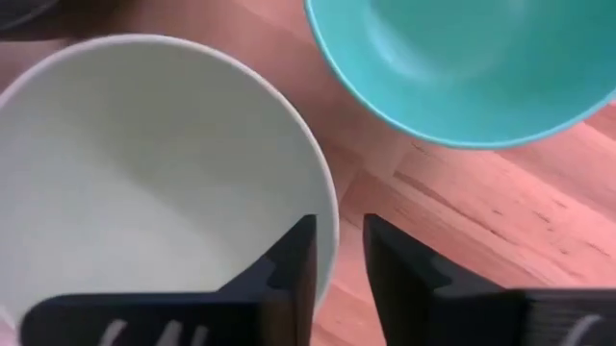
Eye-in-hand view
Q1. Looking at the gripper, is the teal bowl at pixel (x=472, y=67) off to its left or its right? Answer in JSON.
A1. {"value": "right"}

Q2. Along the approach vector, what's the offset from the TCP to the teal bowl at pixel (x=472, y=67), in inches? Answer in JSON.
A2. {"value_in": 4.0}

